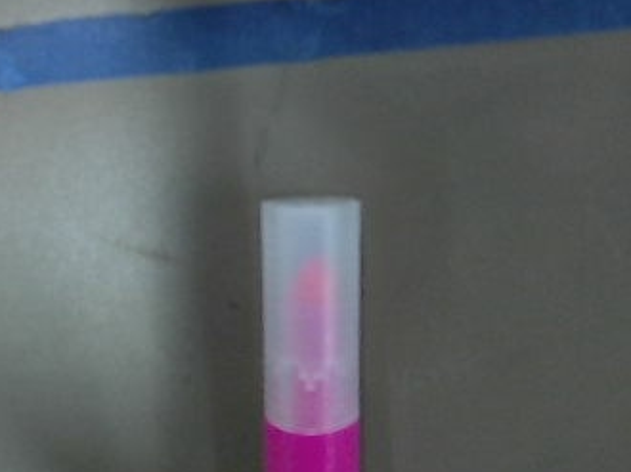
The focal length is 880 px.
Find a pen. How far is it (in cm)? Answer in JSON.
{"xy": [310, 236], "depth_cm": 13.8}
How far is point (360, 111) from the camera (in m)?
0.146
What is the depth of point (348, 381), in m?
0.141
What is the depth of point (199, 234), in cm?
15.0
